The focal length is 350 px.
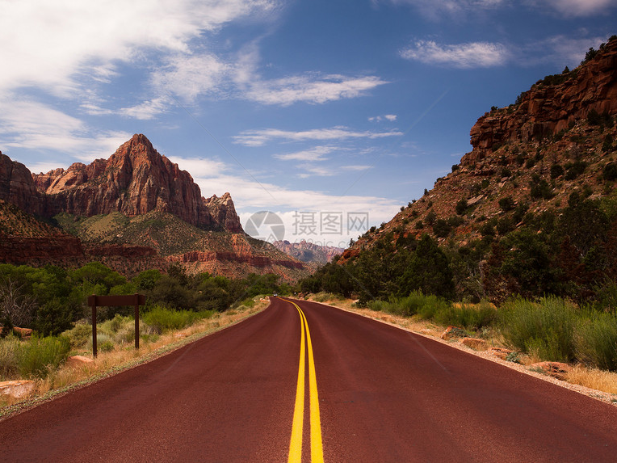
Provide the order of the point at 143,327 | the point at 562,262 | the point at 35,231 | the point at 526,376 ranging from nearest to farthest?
the point at 526,376 < the point at 562,262 < the point at 143,327 < the point at 35,231

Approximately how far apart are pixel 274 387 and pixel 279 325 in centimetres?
1475

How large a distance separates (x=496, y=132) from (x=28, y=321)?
262ft

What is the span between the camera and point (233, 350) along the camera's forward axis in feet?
37.6

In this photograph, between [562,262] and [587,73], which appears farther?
[587,73]

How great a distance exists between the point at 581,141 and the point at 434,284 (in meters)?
42.6

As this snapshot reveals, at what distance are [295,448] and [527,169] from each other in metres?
62.0

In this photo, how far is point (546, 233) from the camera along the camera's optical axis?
21.4 m

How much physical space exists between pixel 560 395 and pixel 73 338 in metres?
23.8

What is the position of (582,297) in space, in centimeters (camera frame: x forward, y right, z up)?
(1497, 1175, -284)

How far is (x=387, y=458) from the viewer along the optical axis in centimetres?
363

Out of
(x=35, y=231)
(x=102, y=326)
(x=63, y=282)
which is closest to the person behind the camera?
(x=102, y=326)

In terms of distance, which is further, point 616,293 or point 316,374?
point 616,293

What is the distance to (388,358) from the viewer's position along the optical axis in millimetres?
9423

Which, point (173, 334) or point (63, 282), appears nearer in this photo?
point (173, 334)

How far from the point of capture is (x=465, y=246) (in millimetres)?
44281

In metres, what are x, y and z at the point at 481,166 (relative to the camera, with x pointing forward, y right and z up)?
(66.41, 32.98, 12.43)

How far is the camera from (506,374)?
746 centimetres

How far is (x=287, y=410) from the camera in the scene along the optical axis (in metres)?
5.28

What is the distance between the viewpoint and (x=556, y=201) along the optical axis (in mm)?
39101

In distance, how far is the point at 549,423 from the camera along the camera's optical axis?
4.64 metres

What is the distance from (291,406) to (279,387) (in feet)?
4.41

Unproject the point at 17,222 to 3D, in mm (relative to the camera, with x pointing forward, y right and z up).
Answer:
(72153, -60611, 1825)
